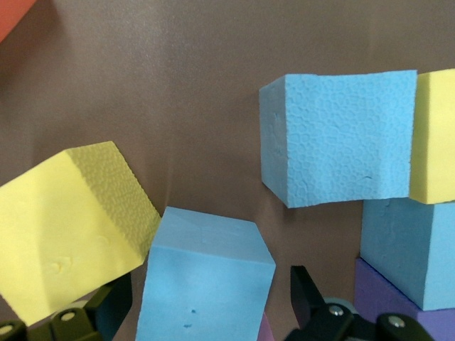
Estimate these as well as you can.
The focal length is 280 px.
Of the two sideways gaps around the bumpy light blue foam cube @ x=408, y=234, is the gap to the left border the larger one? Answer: yes
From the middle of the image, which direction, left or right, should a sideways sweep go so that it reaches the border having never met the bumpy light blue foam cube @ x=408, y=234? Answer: left
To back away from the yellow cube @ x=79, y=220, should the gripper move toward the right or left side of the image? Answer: right
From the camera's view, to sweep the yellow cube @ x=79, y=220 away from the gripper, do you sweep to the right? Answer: no
